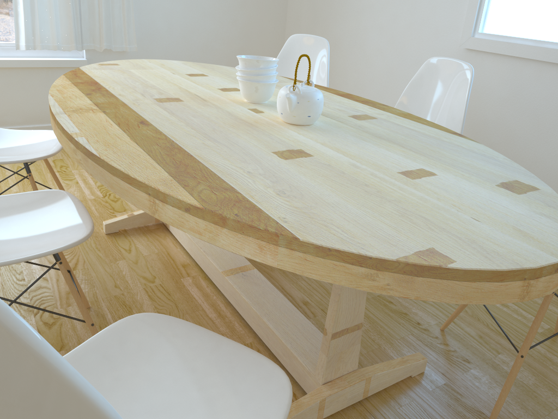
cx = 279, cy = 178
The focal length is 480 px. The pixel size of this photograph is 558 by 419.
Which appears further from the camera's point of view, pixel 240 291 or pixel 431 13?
pixel 431 13

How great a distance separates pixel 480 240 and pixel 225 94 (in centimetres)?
121

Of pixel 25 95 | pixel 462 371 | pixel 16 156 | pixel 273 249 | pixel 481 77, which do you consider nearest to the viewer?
pixel 273 249

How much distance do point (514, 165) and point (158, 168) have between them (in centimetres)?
92

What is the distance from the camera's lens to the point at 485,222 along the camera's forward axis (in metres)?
0.93

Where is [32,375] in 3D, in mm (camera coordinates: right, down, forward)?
(-194, 154, 379)

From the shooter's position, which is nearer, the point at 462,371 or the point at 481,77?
the point at 462,371

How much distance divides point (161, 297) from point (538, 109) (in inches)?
81.0

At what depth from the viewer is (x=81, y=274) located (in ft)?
6.29

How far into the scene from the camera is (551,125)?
7.98 ft

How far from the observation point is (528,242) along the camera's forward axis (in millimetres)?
862

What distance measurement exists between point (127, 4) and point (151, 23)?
250 millimetres

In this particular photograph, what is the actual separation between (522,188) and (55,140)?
1.71 m

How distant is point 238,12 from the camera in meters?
3.98

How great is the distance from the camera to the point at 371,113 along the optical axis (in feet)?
5.73

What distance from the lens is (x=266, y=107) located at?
5.53ft

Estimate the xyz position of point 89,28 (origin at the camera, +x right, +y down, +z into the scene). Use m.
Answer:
(-1.31, -1.04, 3.34)

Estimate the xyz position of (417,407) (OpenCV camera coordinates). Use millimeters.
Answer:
(410, 674, 1425)

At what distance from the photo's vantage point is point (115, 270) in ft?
6.43

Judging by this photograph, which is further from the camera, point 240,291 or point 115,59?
point 115,59

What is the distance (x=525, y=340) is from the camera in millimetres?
1373

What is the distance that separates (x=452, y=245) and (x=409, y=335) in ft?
3.37

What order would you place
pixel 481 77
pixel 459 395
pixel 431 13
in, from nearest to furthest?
pixel 459 395 → pixel 481 77 → pixel 431 13
